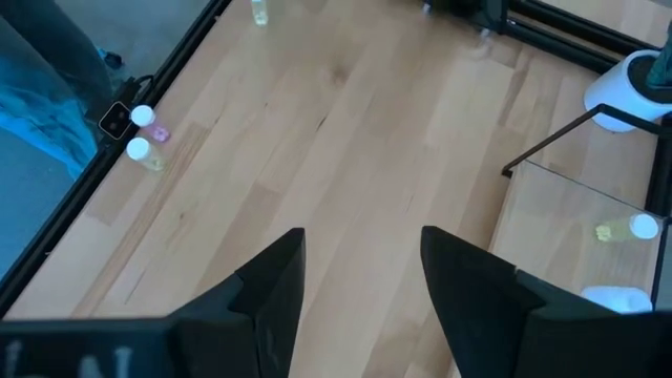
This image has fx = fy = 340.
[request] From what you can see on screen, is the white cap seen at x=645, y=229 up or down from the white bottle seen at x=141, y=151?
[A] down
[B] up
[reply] [A]
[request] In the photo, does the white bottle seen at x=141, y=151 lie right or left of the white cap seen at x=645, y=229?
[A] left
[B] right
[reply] [A]
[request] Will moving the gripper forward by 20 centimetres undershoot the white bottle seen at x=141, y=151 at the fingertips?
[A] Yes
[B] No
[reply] [A]
